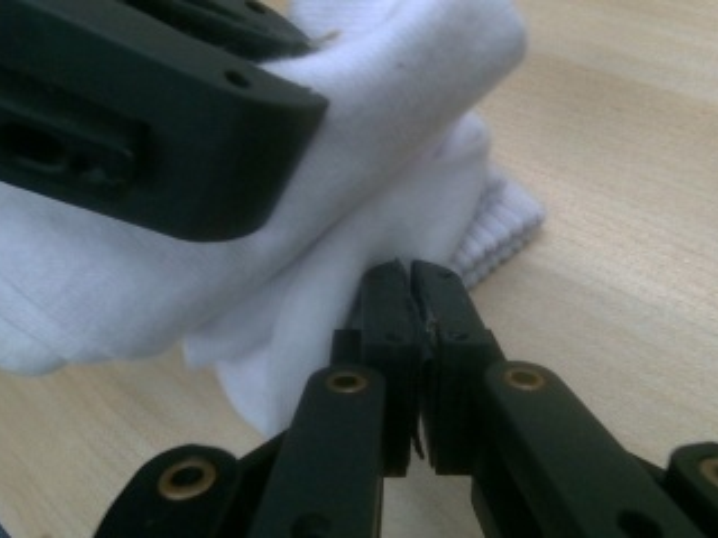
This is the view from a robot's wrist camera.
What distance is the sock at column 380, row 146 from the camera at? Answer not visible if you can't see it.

Approximately 7.3 cm

